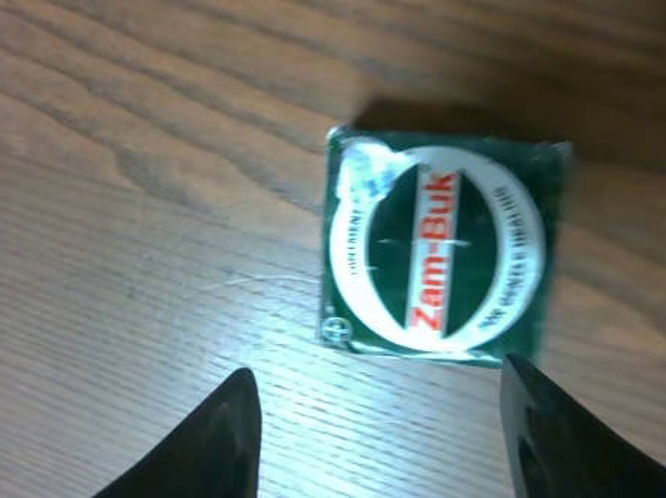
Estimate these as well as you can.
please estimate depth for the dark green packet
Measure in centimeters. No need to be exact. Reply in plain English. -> 12 centimetres.
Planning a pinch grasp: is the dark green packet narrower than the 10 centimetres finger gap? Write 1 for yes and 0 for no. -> 1
